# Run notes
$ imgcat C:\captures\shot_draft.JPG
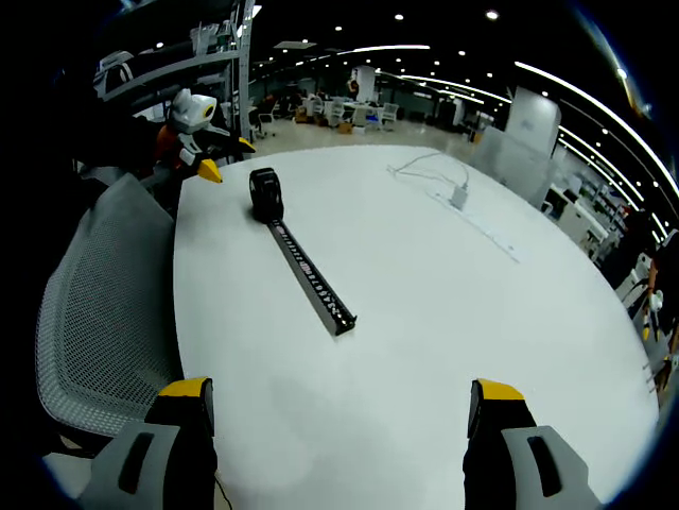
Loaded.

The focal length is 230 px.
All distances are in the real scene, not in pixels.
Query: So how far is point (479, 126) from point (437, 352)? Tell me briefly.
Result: Roughly 583 centimetres.
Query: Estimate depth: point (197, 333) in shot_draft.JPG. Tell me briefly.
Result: Approximately 20 centimetres.
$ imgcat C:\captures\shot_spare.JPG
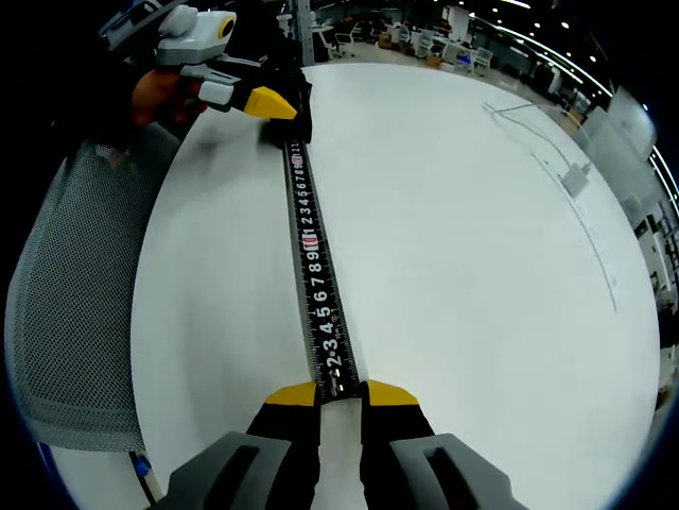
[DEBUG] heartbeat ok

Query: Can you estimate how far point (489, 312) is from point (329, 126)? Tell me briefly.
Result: ~24 centimetres
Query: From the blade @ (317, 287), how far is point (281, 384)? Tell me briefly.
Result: Around 6 centimetres.
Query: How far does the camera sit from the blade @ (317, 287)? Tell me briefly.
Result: I'd say 13 centimetres.
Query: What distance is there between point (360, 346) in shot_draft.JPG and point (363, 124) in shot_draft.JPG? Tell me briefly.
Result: They're about 461 centimetres apart.
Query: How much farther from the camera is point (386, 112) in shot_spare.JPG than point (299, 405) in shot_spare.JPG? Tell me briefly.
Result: It's 15 centimetres deeper.
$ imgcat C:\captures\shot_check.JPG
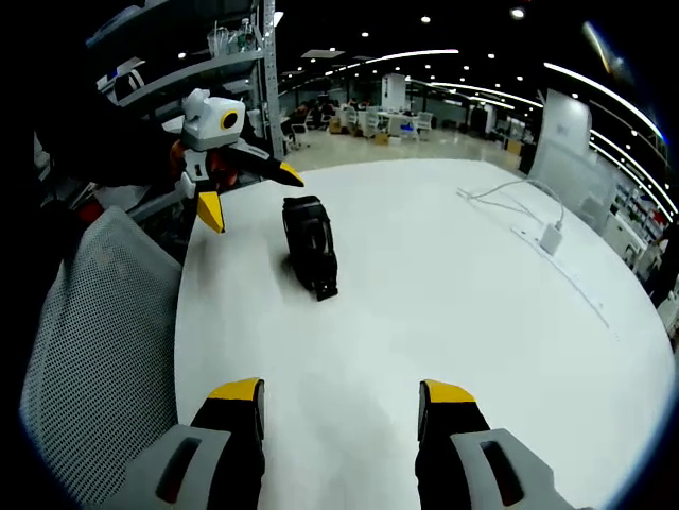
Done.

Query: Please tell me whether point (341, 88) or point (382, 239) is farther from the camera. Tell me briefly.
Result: Point (341, 88) is farther.
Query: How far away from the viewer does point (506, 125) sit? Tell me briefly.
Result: Point (506, 125) sits about 338 centimetres away.
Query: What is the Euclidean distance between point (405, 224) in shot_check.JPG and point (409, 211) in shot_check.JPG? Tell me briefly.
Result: Best guess: 5 centimetres.
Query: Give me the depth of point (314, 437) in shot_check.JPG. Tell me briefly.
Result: It's about 13 centimetres away.
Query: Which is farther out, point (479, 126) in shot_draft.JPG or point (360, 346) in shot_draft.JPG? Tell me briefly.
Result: My answer is point (479, 126) in shot_draft.JPG.
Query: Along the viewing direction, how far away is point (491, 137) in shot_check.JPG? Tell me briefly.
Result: 387 centimetres, roughly.
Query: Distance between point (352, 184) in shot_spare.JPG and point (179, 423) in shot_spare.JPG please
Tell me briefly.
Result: Somewhere around 23 centimetres.
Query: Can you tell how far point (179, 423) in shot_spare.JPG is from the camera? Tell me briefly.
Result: 10 centimetres, roughly.
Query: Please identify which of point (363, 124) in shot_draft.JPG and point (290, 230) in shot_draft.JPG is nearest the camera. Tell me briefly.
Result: Point (290, 230) in shot_draft.JPG sits closer.
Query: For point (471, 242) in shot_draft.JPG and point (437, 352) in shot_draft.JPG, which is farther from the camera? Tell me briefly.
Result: Probably point (471, 242) in shot_draft.JPG.
